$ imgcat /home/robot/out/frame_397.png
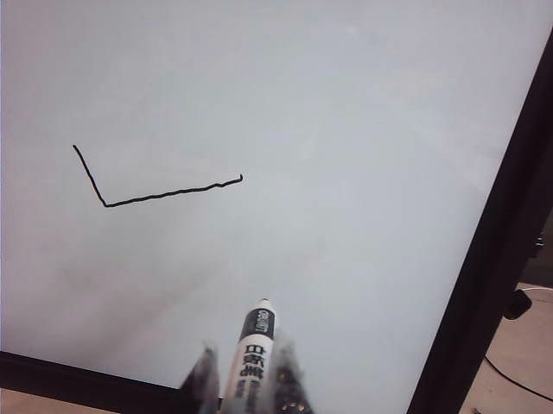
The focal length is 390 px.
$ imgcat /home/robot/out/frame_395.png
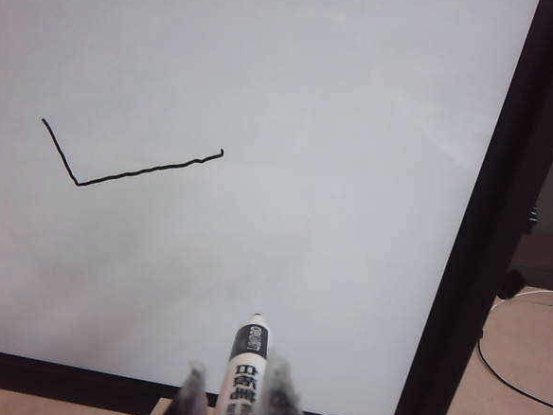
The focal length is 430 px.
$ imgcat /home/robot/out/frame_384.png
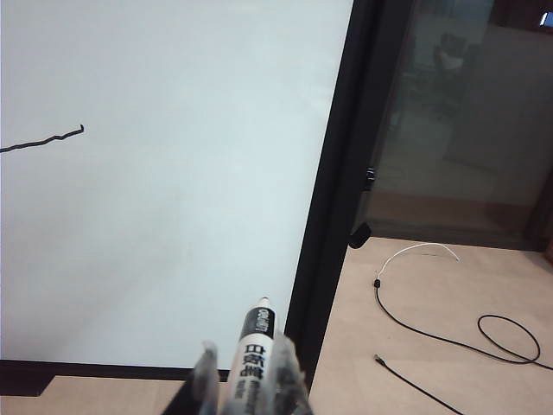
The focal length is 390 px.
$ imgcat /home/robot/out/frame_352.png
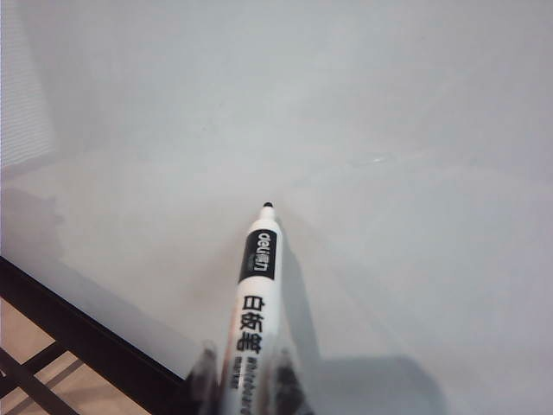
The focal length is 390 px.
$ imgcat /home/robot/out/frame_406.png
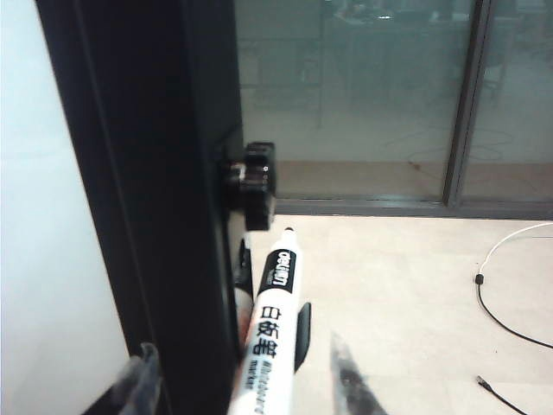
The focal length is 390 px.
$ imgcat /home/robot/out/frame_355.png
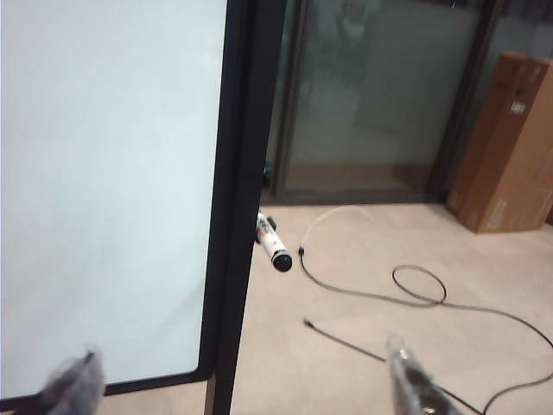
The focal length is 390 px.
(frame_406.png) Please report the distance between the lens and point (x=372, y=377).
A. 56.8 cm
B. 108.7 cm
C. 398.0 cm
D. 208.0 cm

B

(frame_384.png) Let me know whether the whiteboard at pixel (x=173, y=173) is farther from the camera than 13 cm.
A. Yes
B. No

A

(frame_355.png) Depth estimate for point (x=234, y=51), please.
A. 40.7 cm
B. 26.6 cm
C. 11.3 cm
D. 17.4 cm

B

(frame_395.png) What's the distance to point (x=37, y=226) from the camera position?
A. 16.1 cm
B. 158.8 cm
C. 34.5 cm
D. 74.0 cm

C

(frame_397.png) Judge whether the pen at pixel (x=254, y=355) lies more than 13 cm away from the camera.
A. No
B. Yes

A

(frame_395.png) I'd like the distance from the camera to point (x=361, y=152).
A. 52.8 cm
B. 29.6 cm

B

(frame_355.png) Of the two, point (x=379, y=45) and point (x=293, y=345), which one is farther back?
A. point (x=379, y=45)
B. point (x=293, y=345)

A

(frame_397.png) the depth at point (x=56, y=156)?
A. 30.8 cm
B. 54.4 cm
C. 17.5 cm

A

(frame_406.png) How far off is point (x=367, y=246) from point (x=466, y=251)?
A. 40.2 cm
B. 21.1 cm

A

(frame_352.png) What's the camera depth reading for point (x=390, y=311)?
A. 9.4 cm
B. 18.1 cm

B

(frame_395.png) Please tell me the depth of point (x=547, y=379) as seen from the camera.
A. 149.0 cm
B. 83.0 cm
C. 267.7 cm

A

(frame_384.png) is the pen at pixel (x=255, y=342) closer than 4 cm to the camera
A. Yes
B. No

B

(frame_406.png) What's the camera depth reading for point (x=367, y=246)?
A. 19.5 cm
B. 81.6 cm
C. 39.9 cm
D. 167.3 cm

D

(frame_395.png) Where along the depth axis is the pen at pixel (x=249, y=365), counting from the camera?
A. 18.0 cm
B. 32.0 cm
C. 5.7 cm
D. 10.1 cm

D

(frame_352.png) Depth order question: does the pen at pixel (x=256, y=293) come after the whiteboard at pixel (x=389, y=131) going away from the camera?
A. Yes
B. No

B

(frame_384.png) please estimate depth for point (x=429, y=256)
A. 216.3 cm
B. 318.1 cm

A

